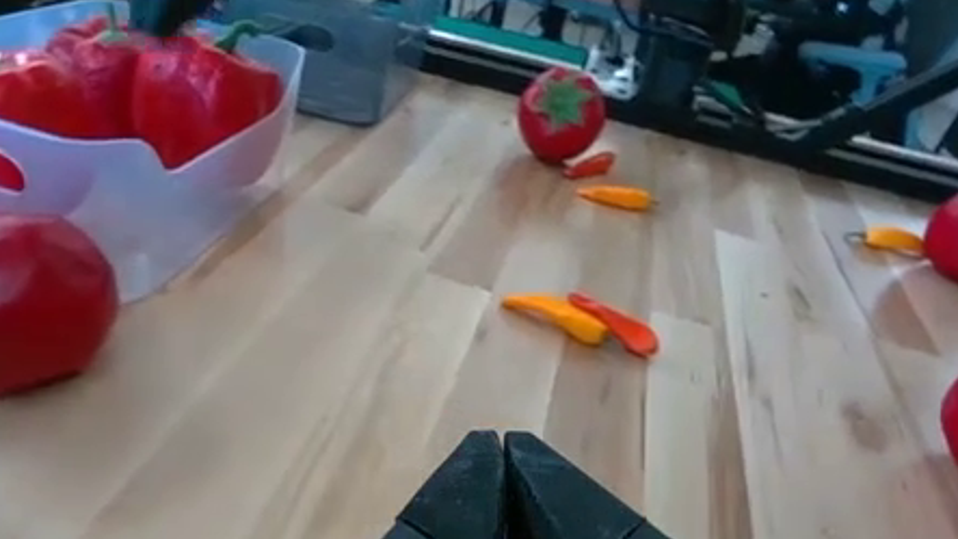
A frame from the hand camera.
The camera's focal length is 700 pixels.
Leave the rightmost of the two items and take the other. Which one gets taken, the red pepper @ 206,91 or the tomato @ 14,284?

the tomato

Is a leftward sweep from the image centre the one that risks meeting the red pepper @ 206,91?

yes

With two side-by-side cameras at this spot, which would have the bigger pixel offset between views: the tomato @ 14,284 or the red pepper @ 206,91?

the tomato

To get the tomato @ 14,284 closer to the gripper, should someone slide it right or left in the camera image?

right

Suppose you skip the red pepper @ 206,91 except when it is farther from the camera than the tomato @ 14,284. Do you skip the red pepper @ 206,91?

no

